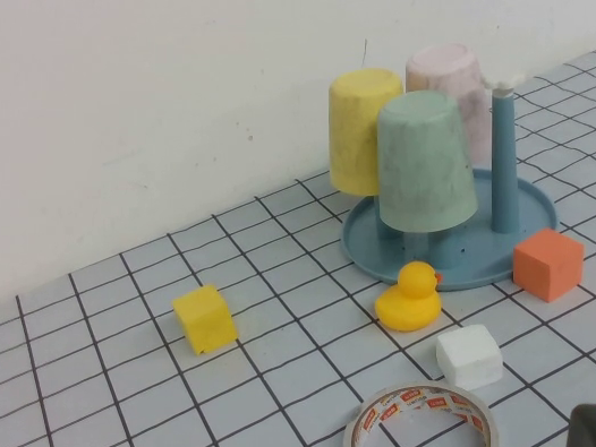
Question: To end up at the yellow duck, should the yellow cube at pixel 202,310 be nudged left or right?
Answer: Right.

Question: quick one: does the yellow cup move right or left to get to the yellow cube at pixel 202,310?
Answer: Left.

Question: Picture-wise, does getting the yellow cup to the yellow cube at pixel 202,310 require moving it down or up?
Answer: Down.

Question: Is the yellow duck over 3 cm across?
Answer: Yep.

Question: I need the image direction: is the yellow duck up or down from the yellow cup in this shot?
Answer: Down.

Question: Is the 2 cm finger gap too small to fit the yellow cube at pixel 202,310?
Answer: Yep.

